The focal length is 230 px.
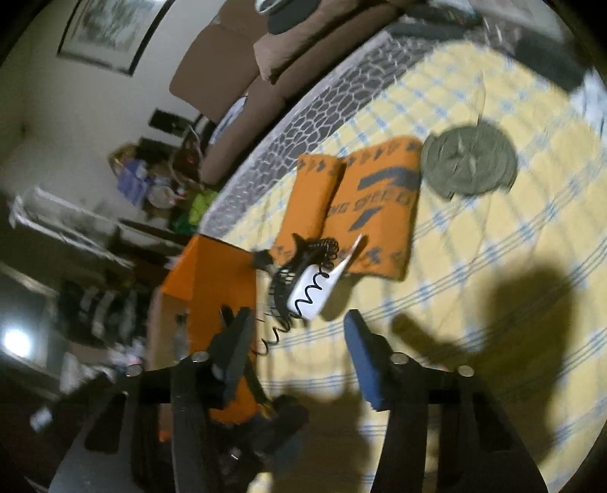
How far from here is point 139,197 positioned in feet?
5.085

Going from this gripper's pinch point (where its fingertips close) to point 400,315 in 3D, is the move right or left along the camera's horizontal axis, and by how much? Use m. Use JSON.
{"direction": "right", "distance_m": 0.072}

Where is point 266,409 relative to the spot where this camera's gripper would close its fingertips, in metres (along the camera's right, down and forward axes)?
(-0.020, 0.055, -0.017)

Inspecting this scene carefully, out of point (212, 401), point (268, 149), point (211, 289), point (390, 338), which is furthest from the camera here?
point (268, 149)

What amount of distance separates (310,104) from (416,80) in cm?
22.8

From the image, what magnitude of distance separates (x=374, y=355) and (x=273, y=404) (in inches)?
3.02

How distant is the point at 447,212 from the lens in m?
0.144

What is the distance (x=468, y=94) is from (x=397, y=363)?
9.24 inches

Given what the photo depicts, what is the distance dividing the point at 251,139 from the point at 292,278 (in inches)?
36.20

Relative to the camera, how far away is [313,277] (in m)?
0.182

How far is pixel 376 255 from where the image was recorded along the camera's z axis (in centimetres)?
15.4

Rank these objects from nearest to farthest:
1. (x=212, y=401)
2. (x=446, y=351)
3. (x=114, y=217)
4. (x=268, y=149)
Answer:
(x=212, y=401) < (x=446, y=351) < (x=268, y=149) < (x=114, y=217)

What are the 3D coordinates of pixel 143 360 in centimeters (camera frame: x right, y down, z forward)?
(-70.5, 49.6, 81.4)

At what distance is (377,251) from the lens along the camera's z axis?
15.4 centimetres

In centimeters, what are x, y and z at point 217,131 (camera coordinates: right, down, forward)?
(-43.4, -65.0, 109.0)

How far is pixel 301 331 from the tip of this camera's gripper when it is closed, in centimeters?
10.4

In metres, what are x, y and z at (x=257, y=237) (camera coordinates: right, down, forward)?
(-0.061, -0.021, 0.350)

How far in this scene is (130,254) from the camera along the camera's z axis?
54.69 inches

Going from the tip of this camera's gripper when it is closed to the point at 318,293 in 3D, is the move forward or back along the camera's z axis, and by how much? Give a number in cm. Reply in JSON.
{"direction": "forward", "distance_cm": 5.0}

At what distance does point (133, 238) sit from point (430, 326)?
1940mm

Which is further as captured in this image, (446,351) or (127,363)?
(127,363)

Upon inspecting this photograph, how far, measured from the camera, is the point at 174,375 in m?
0.063

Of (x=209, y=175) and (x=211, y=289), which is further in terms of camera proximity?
(x=209, y=175)

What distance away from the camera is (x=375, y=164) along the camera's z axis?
0.622ft

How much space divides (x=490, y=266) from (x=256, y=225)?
318 mm

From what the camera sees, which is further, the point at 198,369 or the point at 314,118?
the point at 314,118

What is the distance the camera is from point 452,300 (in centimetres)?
12.6
